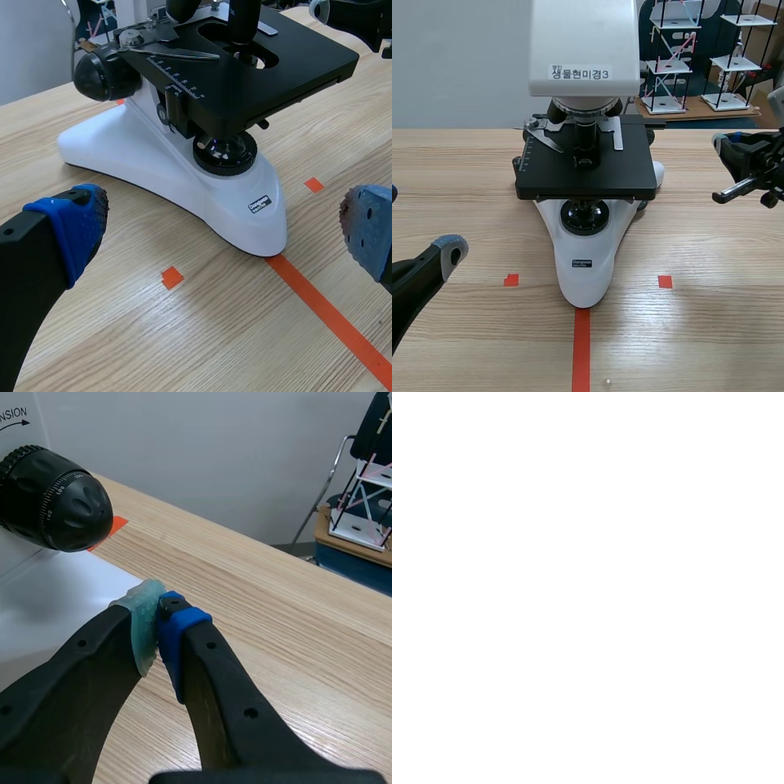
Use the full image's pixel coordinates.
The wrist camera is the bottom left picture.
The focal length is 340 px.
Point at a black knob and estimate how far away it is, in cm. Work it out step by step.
Position in the image: (48, 500)
Edge pixels: (32, 542), (72, 461)
Apparent size = sqrt((72 - 32)^2 + (542 - 461)^2) = 90 px
Physical size: about 5.2 cm
Depth = focal length * physical size / apparent size = 340 * 5.2 / 90 = 19.6 cm
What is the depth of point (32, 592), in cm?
23.6
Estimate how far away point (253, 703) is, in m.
0.070
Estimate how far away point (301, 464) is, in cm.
117.6
